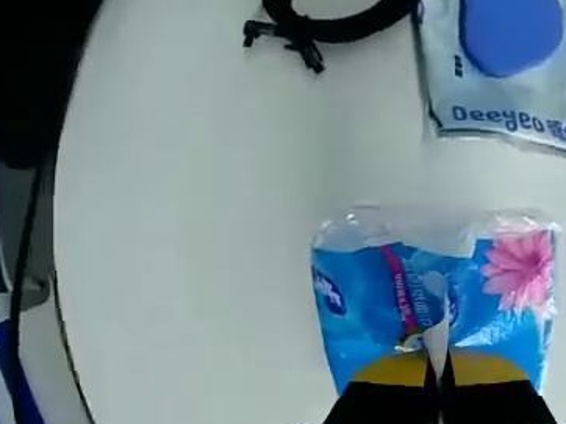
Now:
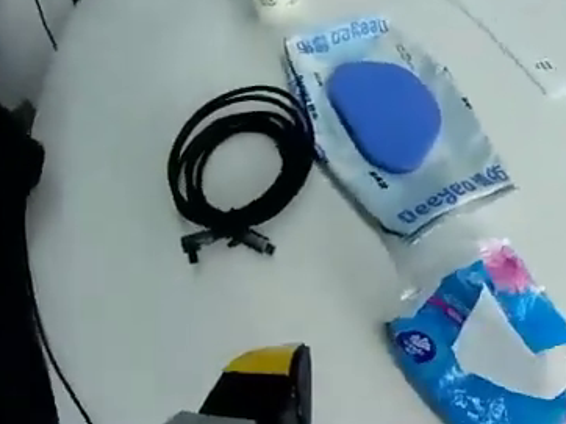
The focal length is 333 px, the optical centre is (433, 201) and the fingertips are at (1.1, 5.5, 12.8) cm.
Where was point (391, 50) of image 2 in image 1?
out of view
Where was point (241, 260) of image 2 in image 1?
[289, 65]
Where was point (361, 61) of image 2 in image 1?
out of view
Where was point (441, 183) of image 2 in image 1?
[513, 105]
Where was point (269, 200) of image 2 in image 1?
[344, 26]
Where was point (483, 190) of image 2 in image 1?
[550, 138]
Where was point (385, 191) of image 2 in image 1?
[456, 79]
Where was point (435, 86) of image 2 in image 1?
out of view
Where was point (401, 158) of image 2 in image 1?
[492, 60]
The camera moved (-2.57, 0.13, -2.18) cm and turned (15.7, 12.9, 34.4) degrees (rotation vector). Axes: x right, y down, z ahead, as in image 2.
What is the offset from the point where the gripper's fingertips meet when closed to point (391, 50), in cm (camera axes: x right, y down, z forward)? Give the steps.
Match in image 1: out of view, so can't triangulate
Depth ≈ 28.7 cm
Right of the camera ≈ -3.9 cm
Down from the camera ≈ -14.2 cm
Offset = (right, down, depth) - fingertips = (-3.9, -14.2, 28.7) - (1.1, 5.5, 12.8) = (-5.0, -19.7, 15.9) cm
Between the fingers? no
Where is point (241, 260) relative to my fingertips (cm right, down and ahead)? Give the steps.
Match in image 1: (289, 65)
Lens distortion: noticeable, but triangulation still works here
With the camera's turn undone = (289, 65) rotated by (-15.7, -12.9, -34.4) degrees = (167, 283)
Shift in x = 167 - 241 = -74 px
Pixels from centre = 167 - 433 = -266 px
Depth = (focal length × move right - pixels from centre × move ahead) / shift = (333 × (-2.57) - (-266) × (-2.18)) / (-74) = (-855.81 - 579.88) / (-74) = -1435.69 / (-74) = 19.4 cm
Right of the camera ≈ -12.8 cm
Down from the camera ≈ 3.9 cm
Offset = (right, down, depth) - fingertips = (-12.8, 3.9, 19.4) - (1.1, 5.5, 12.8) = (-13.9, -1.6, 6.6) cm
Between the fingers? no
